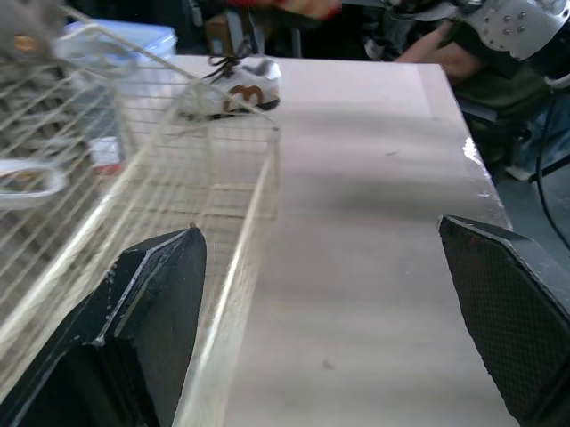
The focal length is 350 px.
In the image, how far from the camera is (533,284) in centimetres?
6.3

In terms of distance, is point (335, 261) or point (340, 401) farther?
point (335, 261)

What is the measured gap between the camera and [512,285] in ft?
0.225

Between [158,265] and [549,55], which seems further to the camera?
[549,55]

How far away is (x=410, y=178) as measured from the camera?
1.352 feet

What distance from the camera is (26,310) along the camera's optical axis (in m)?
0.126

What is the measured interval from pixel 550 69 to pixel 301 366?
34.3cm

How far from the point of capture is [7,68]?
7.34 inches

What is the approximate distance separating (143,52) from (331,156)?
25.1cm

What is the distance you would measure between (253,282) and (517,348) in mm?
254

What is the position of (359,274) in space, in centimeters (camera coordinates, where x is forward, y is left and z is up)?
(31.1, -6.4, -5.8)

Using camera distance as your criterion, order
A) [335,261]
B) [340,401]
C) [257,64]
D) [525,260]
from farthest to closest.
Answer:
[257,64], [335,261], [340,401], [525,260]

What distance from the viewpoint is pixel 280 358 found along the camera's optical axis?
25.6 cm

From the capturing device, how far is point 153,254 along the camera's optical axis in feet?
0.242

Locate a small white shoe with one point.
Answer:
(233,87)

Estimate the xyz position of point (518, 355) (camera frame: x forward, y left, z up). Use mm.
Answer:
(67, -45, -29)

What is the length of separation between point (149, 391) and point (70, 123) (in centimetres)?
22.4

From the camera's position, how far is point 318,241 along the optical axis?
0.342 m
